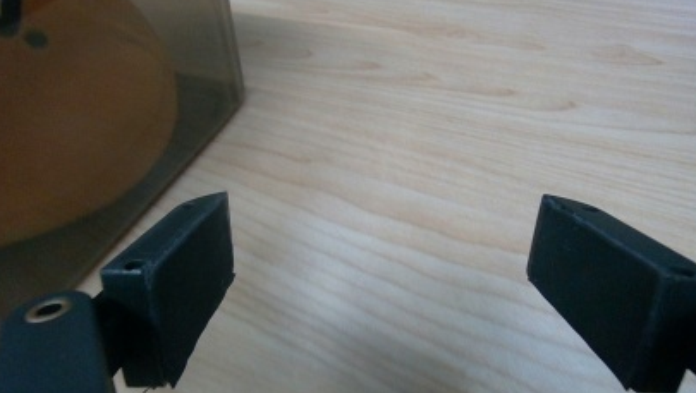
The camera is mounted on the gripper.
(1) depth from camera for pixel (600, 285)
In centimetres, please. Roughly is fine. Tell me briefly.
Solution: Depth: 7 centimetres.
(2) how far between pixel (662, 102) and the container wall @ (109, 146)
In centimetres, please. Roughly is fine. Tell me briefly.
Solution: ~28 centimetres
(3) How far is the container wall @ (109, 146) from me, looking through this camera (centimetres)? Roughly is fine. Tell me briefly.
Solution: That's 15 centimetres.
